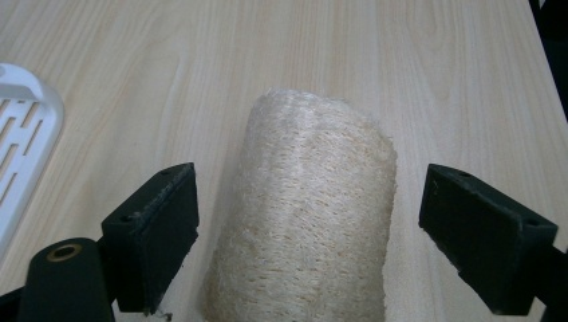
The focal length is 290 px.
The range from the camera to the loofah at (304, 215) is 3 inches.
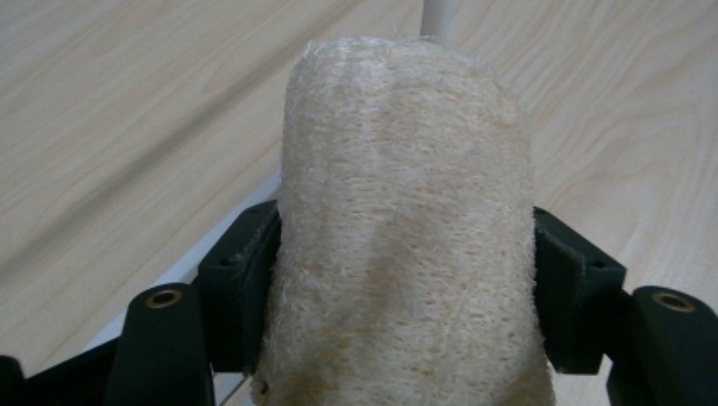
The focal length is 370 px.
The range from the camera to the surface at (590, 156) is 6 inches.
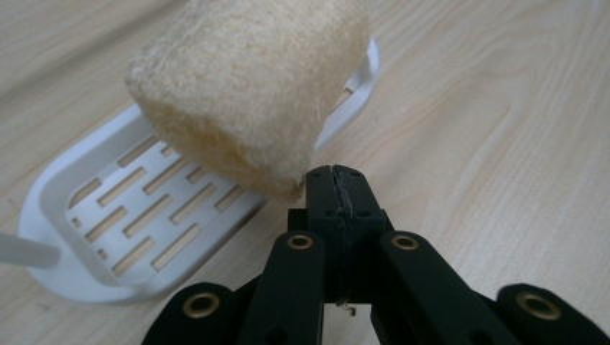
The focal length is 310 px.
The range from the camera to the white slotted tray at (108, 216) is 5 inches.
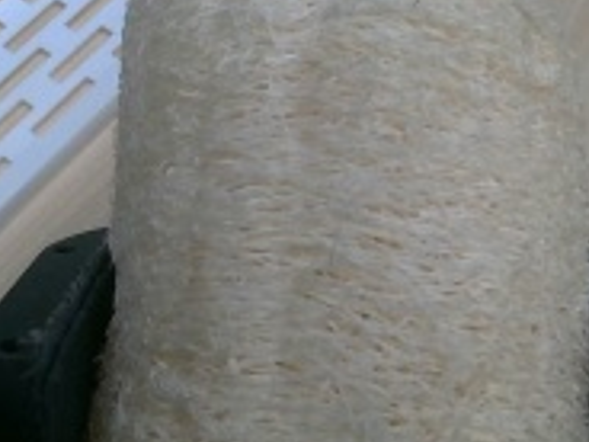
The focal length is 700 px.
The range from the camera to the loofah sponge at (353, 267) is 2 inches.
